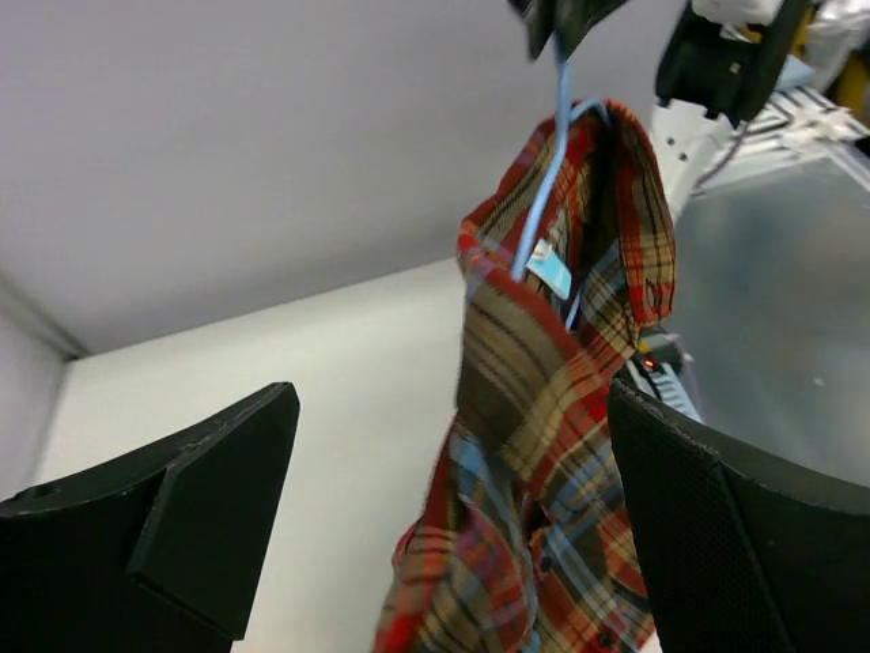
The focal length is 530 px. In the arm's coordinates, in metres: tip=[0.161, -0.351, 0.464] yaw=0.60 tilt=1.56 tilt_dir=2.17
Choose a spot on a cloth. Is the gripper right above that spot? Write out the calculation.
Cloth: at (503, 543)
Spot straight below the gripper: (465, 443)
Gap right in the picture ≈ 0.009 m
Gap up in the picture ≈ -0.028 m
Picture right, in the arm's axes = (cos(yaw), sin(yaw)) = (cos(0.60), sin(0.60)) = (0.825, 0.565)
Picture up, in the arm's axes = (-sin(yaw), cos(yaw)) = (-0.565, 0.825)
Move = gap right * picture right + gap up * picture up = 0.009 * (0.825, 0.565) + (-0.028) * (-0.565, 0.825) = (0.023, -0.018) m
Target = tip + move = (0.161, -0.351) + (0.023, -0.018) = (0.184, -0.369) m
Length of the move = sqrt(0.023^2 + (-0.018)^2) = 0.029 m
Lined up (within 0.02 m)? 0.029 >= 0.02, so no
